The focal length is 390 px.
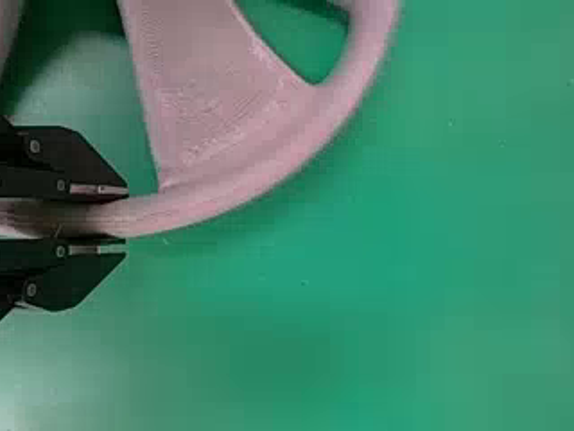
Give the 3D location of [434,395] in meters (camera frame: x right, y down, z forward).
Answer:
(0.120, 0.146, 0.312)

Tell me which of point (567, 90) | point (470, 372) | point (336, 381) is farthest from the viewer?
point (567, 90)

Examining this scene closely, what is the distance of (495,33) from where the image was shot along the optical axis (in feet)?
1.055

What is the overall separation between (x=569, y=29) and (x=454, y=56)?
126 mm

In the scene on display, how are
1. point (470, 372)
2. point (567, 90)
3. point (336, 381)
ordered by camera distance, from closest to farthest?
point (336, 381) < point (470, 372) < point (567, 90)

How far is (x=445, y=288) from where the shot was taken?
312 mm

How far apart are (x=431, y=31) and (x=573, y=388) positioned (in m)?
0.342

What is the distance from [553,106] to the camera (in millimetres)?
340

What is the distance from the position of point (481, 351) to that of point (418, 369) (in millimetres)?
61

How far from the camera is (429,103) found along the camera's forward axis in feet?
1.001

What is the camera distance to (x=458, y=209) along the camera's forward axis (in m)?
0.313

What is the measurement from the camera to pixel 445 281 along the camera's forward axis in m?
0.312

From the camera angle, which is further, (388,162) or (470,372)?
(470,372)

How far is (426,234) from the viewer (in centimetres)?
30.5

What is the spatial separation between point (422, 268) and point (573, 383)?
0.650 feet

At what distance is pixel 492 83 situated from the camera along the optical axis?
32.1 cm

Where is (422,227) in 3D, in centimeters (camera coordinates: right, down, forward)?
(10.6, 0.9, 30.4)

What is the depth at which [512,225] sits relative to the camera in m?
0.329

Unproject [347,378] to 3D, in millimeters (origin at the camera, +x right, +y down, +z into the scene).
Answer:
(45, 123, 291)

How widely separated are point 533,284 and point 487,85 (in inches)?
6.92

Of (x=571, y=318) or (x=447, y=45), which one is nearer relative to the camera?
(x=447, y=45)

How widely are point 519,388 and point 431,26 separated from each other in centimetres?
31.5

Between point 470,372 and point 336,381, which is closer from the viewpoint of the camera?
point 336,381
